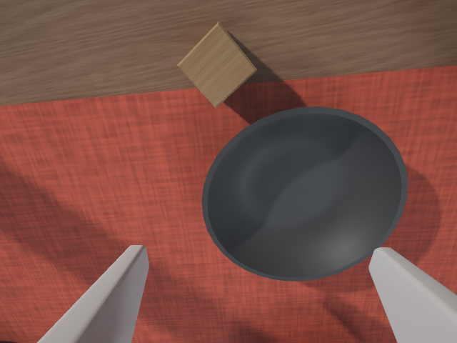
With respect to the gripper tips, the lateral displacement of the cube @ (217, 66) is 18 mm to the left.
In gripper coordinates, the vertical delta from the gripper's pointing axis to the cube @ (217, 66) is 70 mm up.
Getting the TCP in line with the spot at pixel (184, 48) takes 36 mm to the left and 75 mm up.
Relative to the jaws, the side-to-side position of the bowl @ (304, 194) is 33 mm to the right.
